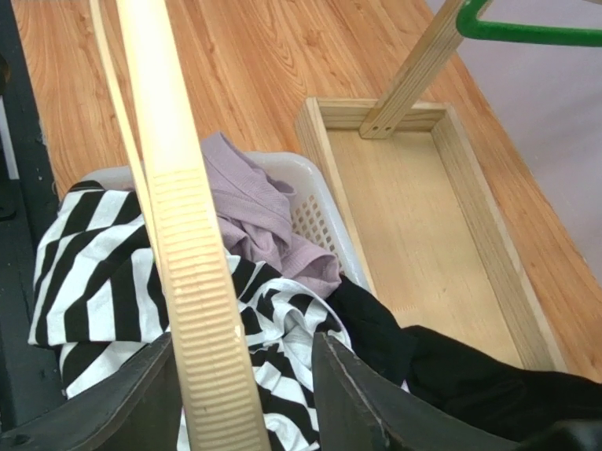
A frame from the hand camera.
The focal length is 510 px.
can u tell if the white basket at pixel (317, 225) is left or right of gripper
right

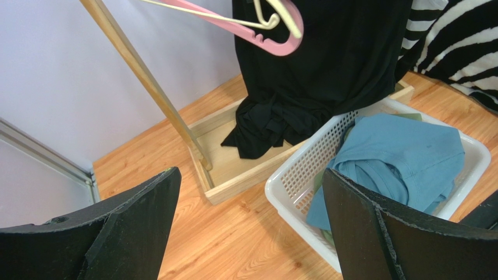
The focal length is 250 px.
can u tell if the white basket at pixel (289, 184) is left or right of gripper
right

